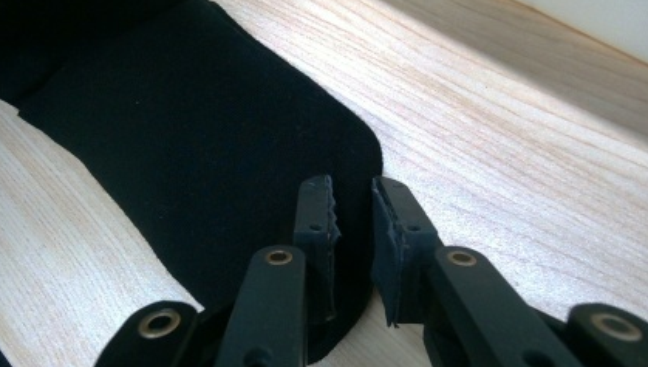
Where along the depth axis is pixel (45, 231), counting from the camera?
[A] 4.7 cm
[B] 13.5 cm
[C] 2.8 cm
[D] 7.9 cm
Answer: B
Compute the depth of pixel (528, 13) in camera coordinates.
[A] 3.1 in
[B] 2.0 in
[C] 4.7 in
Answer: C
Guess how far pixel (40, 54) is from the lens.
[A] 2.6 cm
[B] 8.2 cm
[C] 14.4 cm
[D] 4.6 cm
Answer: C
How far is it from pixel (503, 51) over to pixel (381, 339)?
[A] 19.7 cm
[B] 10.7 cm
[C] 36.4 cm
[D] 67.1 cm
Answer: B
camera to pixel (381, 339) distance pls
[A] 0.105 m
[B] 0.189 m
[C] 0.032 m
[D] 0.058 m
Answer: A
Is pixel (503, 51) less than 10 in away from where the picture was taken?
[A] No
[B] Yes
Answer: B
